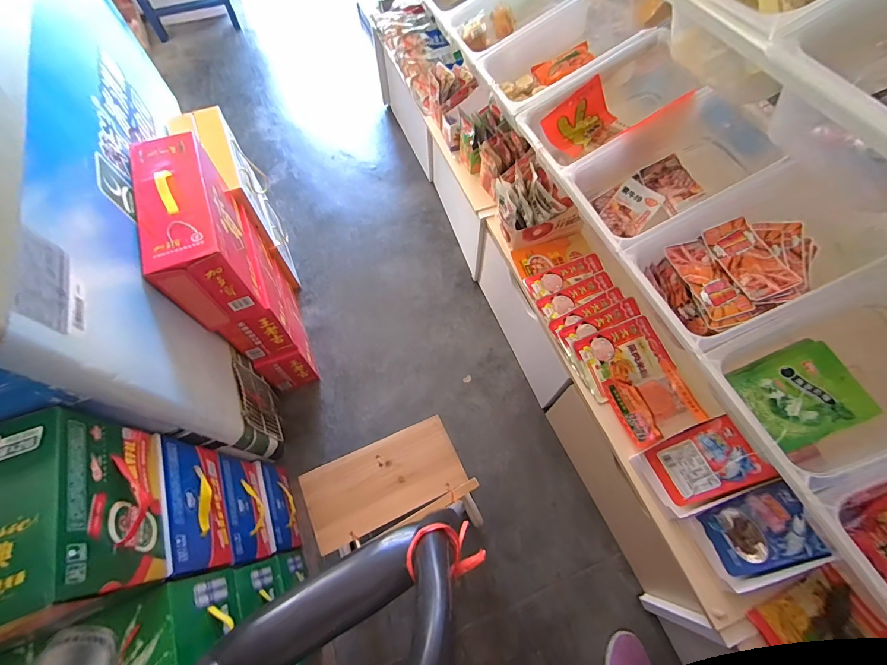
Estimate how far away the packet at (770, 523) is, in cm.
64.4
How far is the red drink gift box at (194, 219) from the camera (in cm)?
77.7
